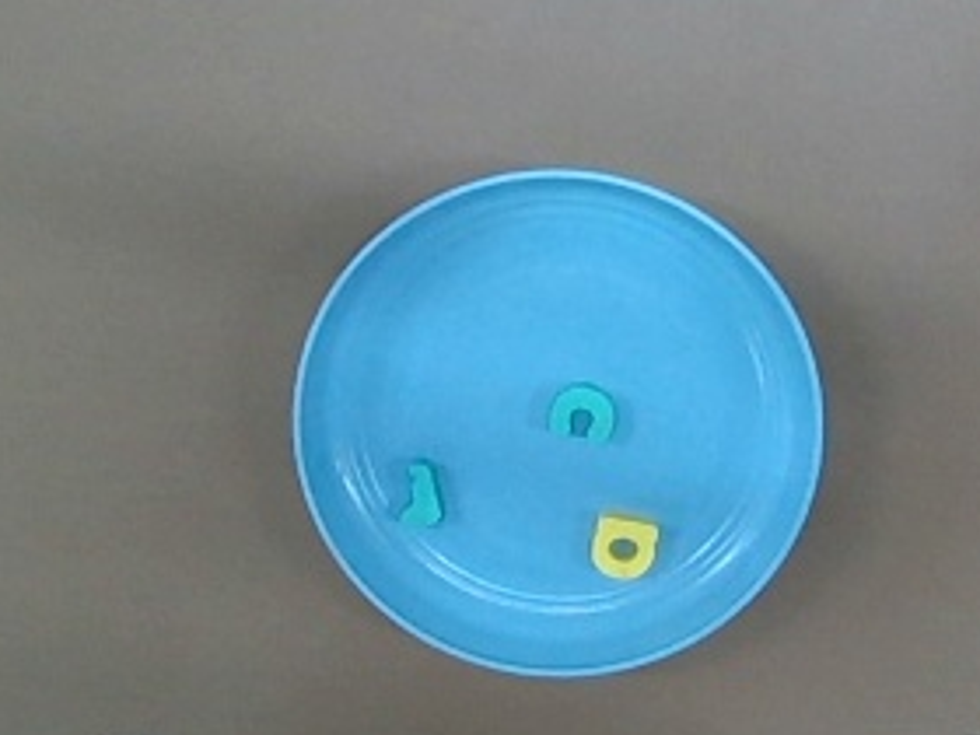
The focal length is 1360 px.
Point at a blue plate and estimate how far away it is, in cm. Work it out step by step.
Location: (558, 418)
Edges: (295, 423), (820, 423)
Size in the image = 820 − 295 = 525 px
Real size ≈ 19.8 cm
Distance = focal length × real size / size in the image = 1360 × 19.8 / 525 = 51.3 cm
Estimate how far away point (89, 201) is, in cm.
51.8
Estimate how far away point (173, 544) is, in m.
0.543
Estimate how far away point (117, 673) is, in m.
0.554
